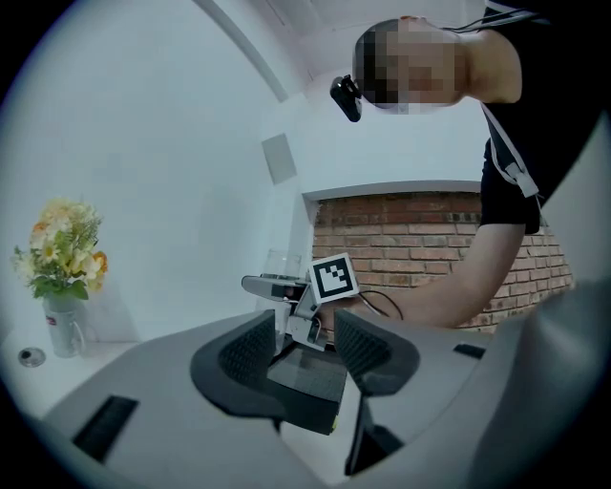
brick wall pixel	410,240
range to the point at 244,176	0.562 m
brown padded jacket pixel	not visible
